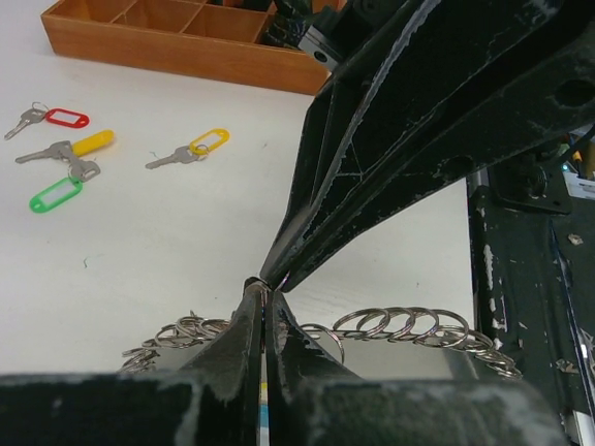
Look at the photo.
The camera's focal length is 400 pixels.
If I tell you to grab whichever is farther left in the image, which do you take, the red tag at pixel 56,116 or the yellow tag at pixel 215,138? the red tag
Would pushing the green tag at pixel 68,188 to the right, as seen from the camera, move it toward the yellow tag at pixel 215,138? yes
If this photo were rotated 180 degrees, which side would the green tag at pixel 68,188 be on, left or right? right
